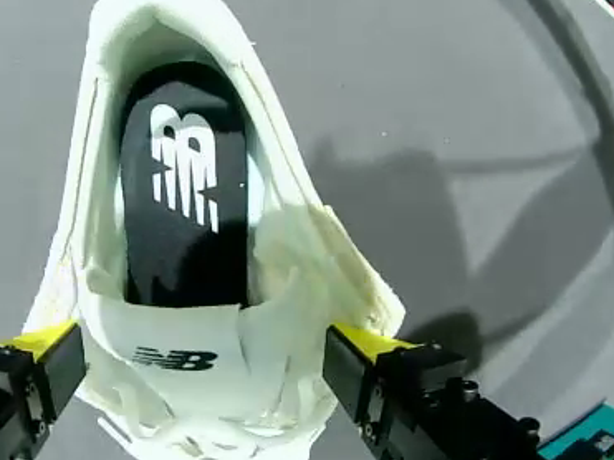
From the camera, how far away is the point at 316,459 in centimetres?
21.8

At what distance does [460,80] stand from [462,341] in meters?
0.197

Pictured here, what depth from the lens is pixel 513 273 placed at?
25.6 cm

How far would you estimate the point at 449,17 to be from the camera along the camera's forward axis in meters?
0.242

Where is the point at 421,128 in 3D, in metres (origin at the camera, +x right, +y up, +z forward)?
(0.083, 0.068, 0.231)

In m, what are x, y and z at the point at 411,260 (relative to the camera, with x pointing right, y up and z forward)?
(0.071, -0.021, 0.229)

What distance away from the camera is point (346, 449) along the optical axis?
22.4cm

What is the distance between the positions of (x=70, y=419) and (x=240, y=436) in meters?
0.149

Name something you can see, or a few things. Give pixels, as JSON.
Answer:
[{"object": "tongue", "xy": [174, 361]}]

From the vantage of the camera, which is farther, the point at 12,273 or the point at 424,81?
the point at 424,81

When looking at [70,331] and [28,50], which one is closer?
[70,331]

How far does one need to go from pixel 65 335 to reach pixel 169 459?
9.2 cm

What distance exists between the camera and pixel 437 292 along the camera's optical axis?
9.27 inches

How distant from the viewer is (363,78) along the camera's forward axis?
0.723 ft

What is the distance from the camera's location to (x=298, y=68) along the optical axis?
0.210 m

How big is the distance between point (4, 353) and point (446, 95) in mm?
285

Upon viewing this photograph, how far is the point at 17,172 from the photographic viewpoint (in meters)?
0.166

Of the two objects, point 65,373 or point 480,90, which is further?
point 480,90
